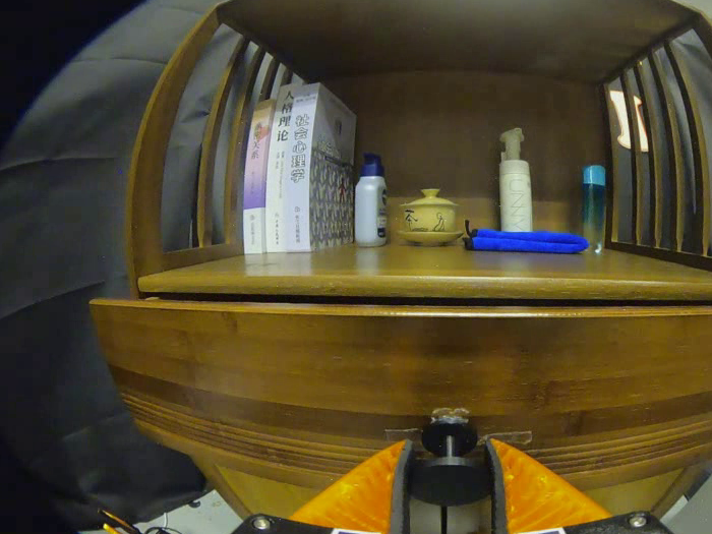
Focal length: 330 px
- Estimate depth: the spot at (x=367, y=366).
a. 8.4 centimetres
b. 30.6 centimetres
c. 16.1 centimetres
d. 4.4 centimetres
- c.
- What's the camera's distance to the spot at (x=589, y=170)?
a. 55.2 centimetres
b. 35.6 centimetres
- b.
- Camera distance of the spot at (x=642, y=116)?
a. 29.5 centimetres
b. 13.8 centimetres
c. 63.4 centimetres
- a.
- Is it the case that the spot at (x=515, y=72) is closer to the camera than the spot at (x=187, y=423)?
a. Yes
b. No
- b.
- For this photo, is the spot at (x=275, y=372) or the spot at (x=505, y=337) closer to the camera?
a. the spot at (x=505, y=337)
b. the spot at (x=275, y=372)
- a.
